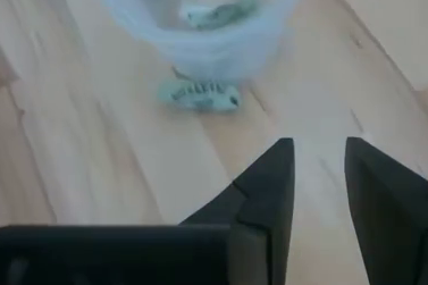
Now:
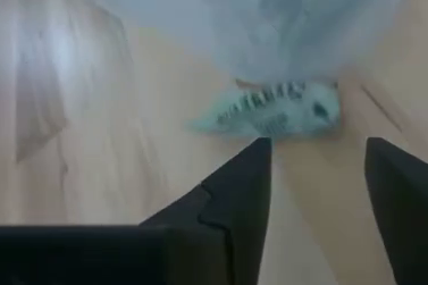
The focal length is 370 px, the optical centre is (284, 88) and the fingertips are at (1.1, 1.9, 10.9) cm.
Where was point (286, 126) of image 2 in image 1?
[212, 106]
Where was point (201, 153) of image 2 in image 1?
[151, 116]
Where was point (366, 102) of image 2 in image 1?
[252, 98]
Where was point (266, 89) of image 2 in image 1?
[203, 84]
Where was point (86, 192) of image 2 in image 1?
[50, 132]
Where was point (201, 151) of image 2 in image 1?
[151, 114]
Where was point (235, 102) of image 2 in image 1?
[183, 88]
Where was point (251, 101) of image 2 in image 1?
[194, 89]
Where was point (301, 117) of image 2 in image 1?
[222, 103]
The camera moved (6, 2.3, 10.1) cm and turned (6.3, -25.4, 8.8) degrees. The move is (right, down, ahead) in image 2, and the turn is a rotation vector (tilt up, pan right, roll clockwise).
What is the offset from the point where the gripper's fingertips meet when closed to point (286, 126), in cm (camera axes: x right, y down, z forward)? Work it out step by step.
Match in image 1: (212, 106)
Lens distortion: small
Corrected for the turn = (212, 106) rotated by (-6.3, 25.4, -8.8) degrees = (386, 146)
Shift in x = 386 - 286 = 100 px
Pixels from centre = 386 - 284 = 102 px
Depth = (focal length · move right - pixels from centre · move ahead) / shift = (370 · 6 - 102 · 10.1) / 100 = (2220 - 1030.2) / 100 = 1189.8 / 100 = 11.9 cm
Right of the camera = (x - centre x) · depth / focal length = (286 - 284) · 11.9 / 370 = 0.1 cm
Down from the camera = (y - centre y) · depth / focal length = (126 - 88) · 11.9 / 370 = 1.2 cm
From the fingertips = (right, down, depth) - fingertips = (0.1, 1.2, 11.9) - (1.1, 1.9, 10.9) = (-1.0, -0.7, 1.0) cm
Would the fingertips close on that exact spot? maybe
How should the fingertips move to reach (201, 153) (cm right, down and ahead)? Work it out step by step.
Match in image 1: (151, 116)
Lens distortion: small
Corrected for the turn = (151, 116) rotated by (-6.3, 25.4, -8.8) degrees = (328, 162)
Shift in x = 328 - 201 = 127 px
Pixels from centre = 328 - 284 = 44 px
Depth = (focal length · move right - pixels from centre · move ahead) / shift = (370 · 6 - 44 · 10.1) / 127 = (2220 - 444.4) / 127 = 1775.6 / 127 = 14.0 cm
Right of the camera = (x - centre x) · depth / focal length = (201 - 284) · 14.0 / 370 = -3.1 cm
Down from the camera = (y - centre y) · depth / focal length = (153 - 88) · 14.0 / 370 = 2.5 cm
From the fingertips = (right, down, depth) - fingertips = (-3.1, 2.5, 14.0) - (1.1, 1.9, 10.9) = (-4.2, 0.6, 3.1) cm
Would the fingertips close on that exact spot? no
